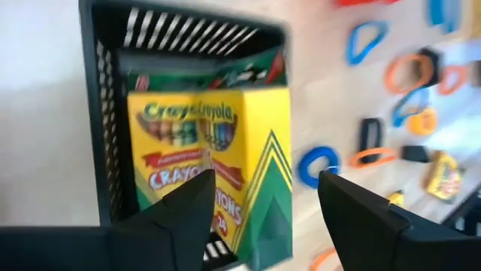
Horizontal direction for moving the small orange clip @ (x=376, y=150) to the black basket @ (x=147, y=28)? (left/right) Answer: left
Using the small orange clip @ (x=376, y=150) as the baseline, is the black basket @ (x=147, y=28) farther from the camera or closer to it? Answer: closer
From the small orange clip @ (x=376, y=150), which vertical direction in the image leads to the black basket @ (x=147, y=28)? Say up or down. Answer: up
